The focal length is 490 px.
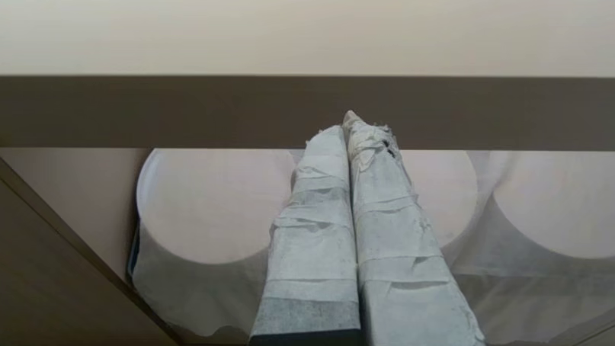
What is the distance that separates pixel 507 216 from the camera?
0.698 metres

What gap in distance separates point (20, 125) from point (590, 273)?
739 millimetres

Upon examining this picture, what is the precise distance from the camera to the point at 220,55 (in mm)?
306

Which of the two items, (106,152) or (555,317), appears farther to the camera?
(555,317)

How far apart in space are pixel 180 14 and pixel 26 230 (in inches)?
12.71

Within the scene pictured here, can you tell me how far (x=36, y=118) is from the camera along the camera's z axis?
0.350m

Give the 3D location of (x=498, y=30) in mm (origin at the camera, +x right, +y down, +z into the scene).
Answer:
(124, -92, 314)

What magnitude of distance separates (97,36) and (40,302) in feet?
1.906

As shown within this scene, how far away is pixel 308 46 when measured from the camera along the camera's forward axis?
31.0 cm

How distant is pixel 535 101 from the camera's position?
319mm

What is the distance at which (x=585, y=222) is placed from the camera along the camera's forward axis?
2.286 feet

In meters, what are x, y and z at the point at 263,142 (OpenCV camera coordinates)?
(-0.034, -0.023, 0.370)

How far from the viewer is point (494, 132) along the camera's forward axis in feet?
1.158

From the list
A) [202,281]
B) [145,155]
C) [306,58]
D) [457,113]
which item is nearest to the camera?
[306,58]

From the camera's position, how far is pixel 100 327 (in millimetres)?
866

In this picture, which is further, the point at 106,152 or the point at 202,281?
the point at 202,281

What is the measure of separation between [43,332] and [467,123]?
915 millimetres

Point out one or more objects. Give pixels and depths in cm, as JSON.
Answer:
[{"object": "white cloth", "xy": [214, 209], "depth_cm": 71.6}]
